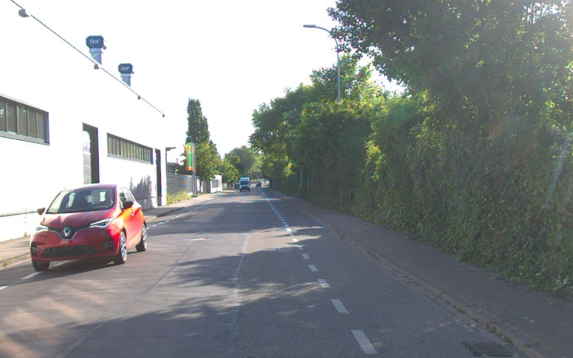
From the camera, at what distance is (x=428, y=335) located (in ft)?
23.4

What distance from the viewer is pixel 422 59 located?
1225cm

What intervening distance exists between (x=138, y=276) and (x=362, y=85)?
26929 mm

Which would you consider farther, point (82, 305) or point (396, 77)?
point (396, 77)

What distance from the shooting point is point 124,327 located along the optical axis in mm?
7303

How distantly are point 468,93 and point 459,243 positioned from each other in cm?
326

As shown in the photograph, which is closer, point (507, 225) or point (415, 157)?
point (507, 225)

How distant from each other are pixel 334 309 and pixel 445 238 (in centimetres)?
754

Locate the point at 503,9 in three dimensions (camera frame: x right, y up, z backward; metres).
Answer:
(3.69, 2.74, -11.75)

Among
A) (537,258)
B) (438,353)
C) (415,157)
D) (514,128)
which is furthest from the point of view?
(415,157)

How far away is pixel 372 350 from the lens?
21.3ft

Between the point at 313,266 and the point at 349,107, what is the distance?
66.2 feet

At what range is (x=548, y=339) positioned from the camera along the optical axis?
21.7 feet

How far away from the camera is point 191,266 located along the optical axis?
42.8 ft

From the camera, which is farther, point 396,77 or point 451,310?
point 396,77

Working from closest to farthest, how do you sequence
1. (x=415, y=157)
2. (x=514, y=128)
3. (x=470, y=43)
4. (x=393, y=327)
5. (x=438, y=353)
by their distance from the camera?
(x=438, y=353) < (x=393, y=327) < (x=514, y=128) < (x=470, y=43) < (x=415, y=157)

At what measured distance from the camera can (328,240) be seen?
19.0 metres

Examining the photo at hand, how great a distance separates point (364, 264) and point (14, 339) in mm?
7561

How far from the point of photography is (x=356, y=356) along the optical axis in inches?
248

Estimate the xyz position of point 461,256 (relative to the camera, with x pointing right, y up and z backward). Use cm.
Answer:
(329, -140, -1305)

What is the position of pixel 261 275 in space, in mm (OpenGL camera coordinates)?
(-424, -1552, -11755)

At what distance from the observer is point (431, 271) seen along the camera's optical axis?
11.7 metres

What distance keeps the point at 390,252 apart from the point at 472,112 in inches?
142
